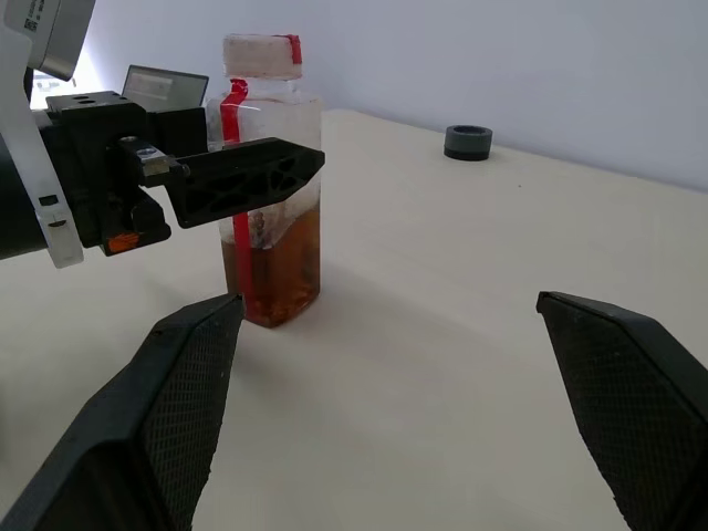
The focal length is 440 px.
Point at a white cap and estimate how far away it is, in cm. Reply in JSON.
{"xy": [251, 55], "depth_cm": 19.9}
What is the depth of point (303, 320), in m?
0.278
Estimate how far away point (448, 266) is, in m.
0.339
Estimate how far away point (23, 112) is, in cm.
13.5
